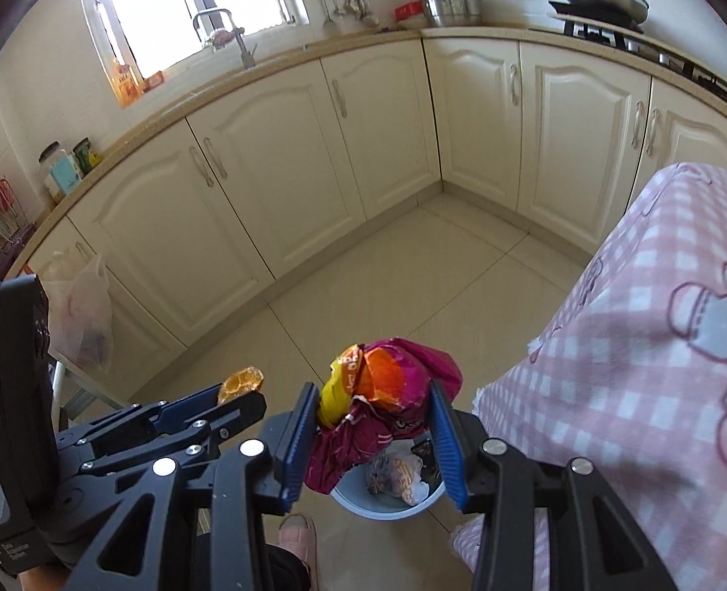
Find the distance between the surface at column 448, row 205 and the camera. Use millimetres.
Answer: 1281 millimetres
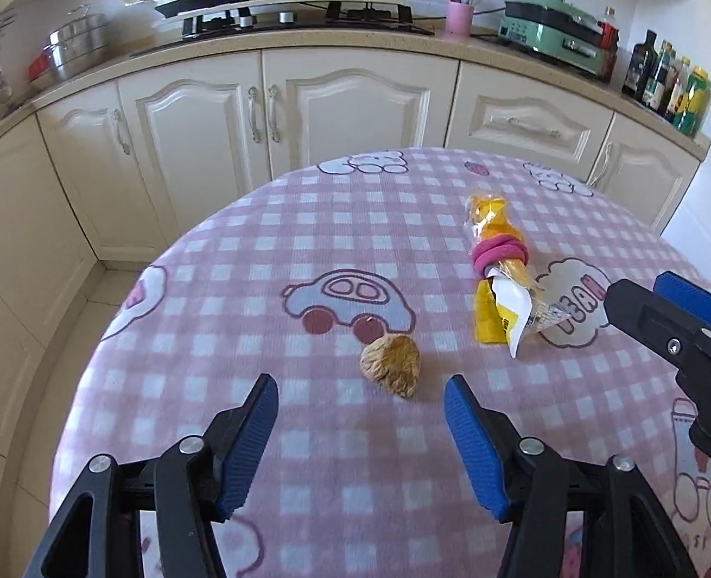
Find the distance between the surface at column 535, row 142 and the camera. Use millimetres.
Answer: 638 millimetres
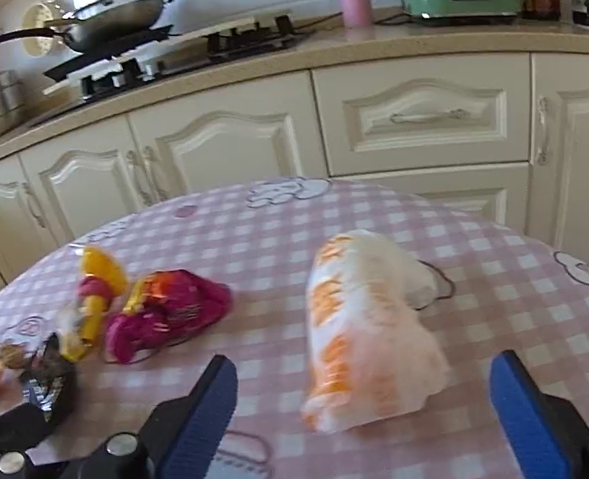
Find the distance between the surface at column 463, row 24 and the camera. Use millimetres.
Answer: 712 millimetres
